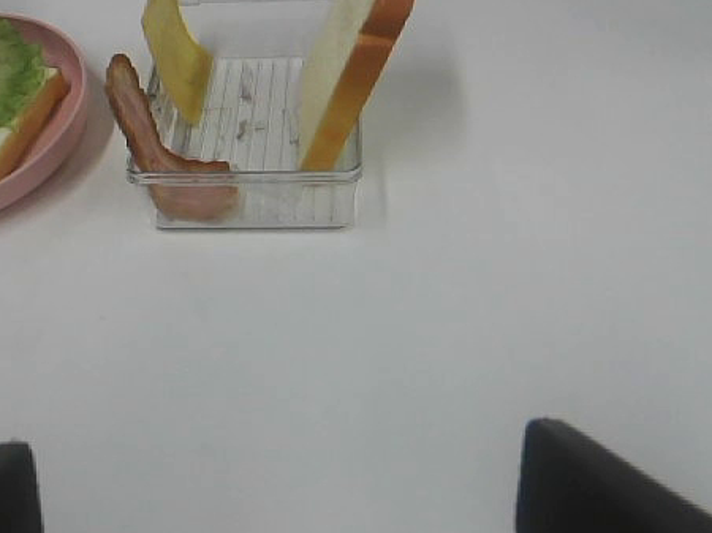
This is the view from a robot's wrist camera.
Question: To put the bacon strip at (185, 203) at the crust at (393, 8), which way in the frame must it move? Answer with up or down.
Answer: up

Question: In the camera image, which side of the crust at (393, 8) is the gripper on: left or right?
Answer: left

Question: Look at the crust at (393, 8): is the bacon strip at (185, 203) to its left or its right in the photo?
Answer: left

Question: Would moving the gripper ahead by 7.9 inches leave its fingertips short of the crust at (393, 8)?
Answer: yes

